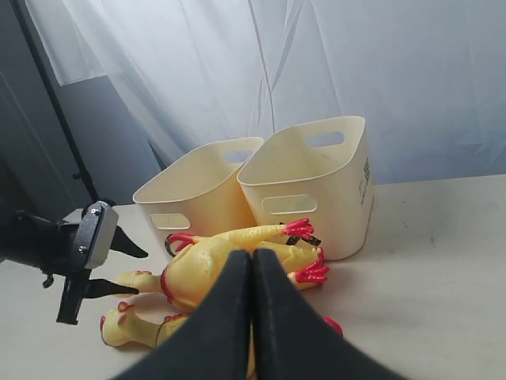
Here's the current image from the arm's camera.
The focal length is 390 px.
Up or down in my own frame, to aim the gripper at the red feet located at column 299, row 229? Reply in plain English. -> Move the gripper down.
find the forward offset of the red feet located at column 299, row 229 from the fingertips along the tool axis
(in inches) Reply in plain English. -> Something like 11.9 inches.
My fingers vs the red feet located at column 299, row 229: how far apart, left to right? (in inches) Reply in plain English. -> Roughly 2.3 inches right.
